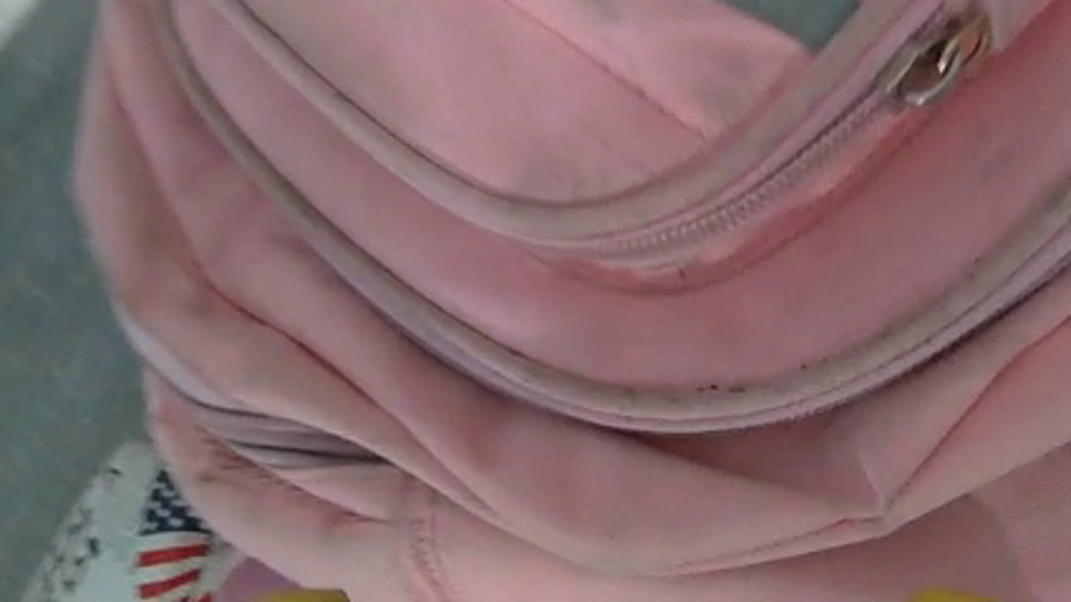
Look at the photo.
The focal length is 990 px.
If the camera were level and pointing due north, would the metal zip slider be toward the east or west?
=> East.
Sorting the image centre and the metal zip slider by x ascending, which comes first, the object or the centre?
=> The centre.
